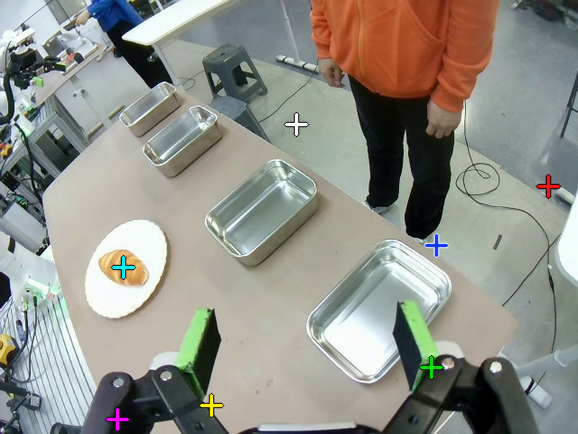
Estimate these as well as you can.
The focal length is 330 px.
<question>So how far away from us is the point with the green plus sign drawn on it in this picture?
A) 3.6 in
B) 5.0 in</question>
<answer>A) 3.6 in</answer>
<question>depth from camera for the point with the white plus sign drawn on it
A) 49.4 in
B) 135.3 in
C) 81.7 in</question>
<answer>C) 81.7 in</answer>
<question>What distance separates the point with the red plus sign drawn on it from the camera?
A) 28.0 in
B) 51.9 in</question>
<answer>B) 51.9 in</answer>
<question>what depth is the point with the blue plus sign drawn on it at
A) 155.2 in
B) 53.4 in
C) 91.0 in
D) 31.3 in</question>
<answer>B) 53.4 in</answer>
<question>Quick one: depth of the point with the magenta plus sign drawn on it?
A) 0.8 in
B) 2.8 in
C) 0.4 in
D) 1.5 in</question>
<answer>B) 2.8 in</answer>
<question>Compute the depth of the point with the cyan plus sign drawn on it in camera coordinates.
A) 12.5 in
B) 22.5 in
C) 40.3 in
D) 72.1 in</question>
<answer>B) 22.5 in</answer>
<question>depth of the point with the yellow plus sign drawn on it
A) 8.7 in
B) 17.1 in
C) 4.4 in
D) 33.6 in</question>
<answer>B) 17.1 in</answer>
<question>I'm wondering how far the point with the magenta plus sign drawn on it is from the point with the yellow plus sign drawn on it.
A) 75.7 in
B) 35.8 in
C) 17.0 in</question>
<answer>C) 17.0 in</answer>
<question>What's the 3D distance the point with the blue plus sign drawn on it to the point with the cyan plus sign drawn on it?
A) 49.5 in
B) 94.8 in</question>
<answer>A) 49.5 in</answer>
